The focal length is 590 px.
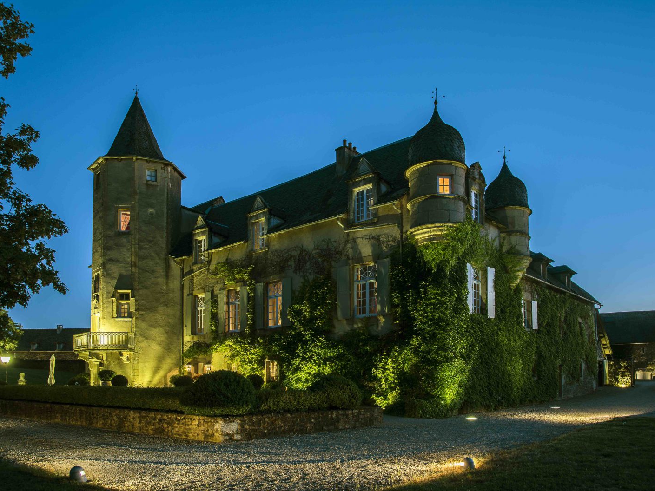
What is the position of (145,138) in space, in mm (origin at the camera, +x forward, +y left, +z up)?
(30556, 9429, 5537)

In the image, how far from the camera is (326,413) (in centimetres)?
1353

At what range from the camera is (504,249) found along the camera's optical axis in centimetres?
2278

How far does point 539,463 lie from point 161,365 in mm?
23284

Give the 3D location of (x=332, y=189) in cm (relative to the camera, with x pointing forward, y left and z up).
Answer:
(2526, -22, 242)

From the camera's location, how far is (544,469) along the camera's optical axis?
8.04 m

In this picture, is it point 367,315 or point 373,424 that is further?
point 367,315

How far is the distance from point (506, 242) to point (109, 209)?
18.9m

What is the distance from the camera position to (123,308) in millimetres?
28608

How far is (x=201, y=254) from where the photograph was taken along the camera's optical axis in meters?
28.8

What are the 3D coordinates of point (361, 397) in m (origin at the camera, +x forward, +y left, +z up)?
(16.15, -0.95, -4.17)

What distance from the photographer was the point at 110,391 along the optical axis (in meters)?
15.2

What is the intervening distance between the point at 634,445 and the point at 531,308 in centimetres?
1547

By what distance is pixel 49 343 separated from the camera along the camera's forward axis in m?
66.8

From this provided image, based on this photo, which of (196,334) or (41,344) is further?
(41,344)

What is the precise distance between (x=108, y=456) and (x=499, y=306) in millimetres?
15259

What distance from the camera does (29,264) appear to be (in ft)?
37.6

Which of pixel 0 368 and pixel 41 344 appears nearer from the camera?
pixel 0 368

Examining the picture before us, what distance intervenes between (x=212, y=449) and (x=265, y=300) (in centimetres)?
1423

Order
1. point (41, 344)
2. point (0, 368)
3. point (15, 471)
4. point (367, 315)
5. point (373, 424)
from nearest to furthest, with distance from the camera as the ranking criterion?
point (15, 471), point (373, 424), point (367, 315), point (0, 368), point (41, 344)

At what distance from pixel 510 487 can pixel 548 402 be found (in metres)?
19.3

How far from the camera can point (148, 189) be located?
29678mm

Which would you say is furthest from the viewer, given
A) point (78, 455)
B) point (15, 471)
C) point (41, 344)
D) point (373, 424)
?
point (41, 344)
